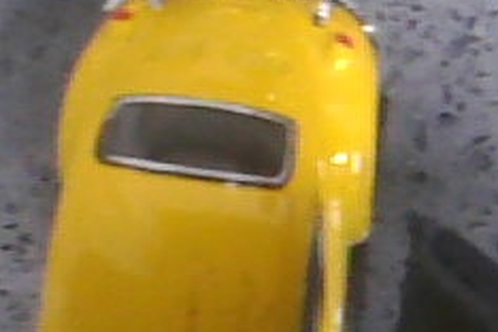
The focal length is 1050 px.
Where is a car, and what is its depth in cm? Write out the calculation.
Position in the image: (222, 103)
Edges: (45, 278), (343, 311)
Span in pixels = √((343 − 45)² + (311 − 278)²) = 300 px
True span ≈ 3.8 cm
Depth = focal length × true span / span in pixels = 1050 × 3.8 / 300 = 13.3 cm
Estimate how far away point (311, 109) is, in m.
0.14
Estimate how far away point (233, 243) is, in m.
0.13
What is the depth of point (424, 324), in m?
0.10
